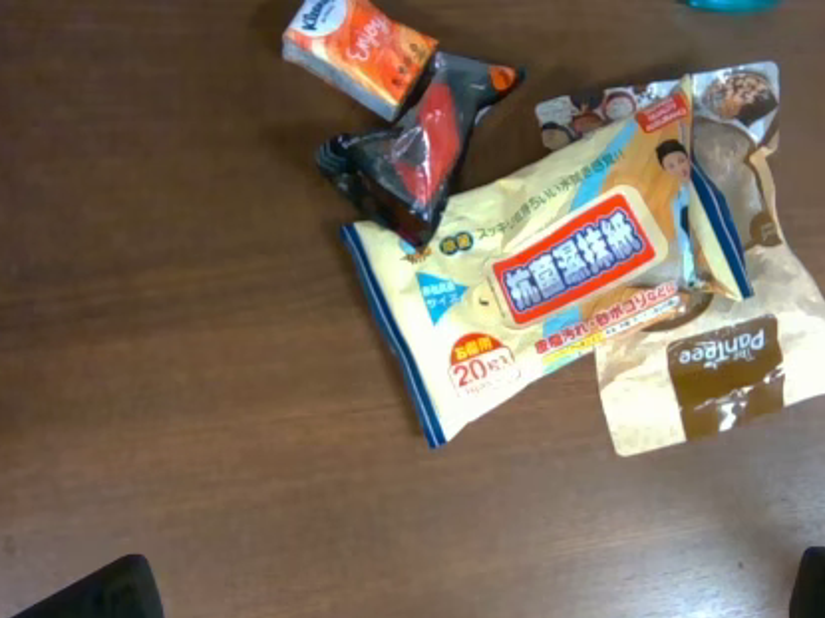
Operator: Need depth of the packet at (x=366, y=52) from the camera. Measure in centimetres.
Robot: around 35.9 cm
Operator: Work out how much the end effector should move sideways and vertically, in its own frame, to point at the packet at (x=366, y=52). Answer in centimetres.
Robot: 6.3 cm left; 6.8 cm up
